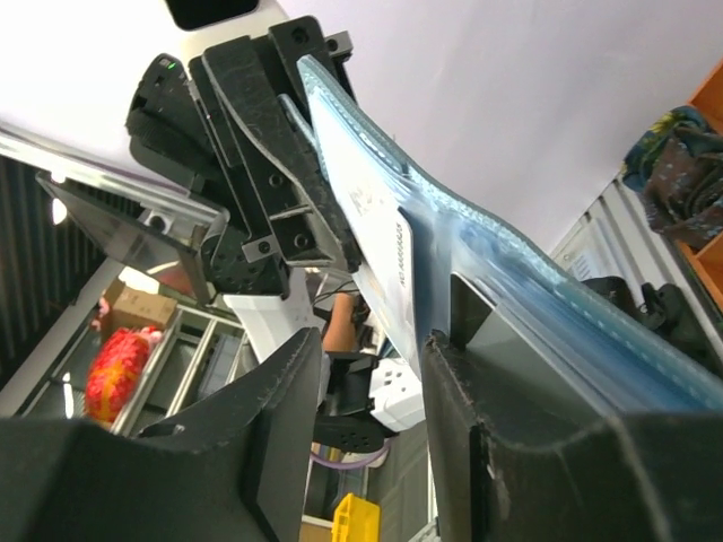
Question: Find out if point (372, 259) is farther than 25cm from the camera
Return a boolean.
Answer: False

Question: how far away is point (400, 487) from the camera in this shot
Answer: The distance between the lens and point (400, 487) is 316cm.

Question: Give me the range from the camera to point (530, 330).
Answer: The camera sees point (530, 330) at a depth of 10cm.

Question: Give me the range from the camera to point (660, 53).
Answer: In camera coordinates, point (660, 53) has a depth of 54cm.

